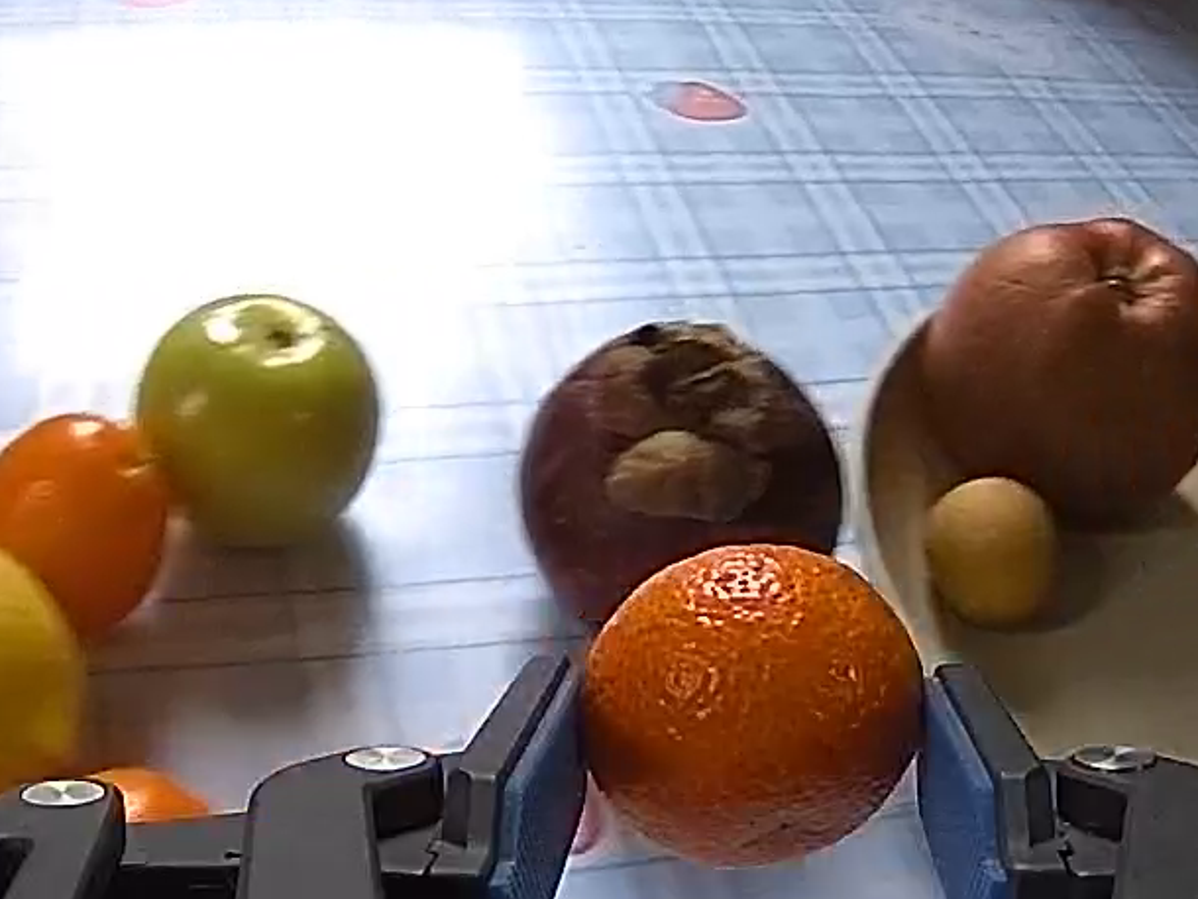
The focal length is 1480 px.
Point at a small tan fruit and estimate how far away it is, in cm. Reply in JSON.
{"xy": [992, 554], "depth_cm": 27.1}
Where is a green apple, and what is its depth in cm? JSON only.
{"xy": [260, 417], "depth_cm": 24.6}
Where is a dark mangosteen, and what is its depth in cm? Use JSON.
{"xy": [682, 466], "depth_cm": 23.7}
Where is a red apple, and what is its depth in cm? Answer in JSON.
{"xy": [1081, 368], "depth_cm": 28.3}
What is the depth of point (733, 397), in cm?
24.6
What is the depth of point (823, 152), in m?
0.432
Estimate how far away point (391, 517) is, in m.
0.284
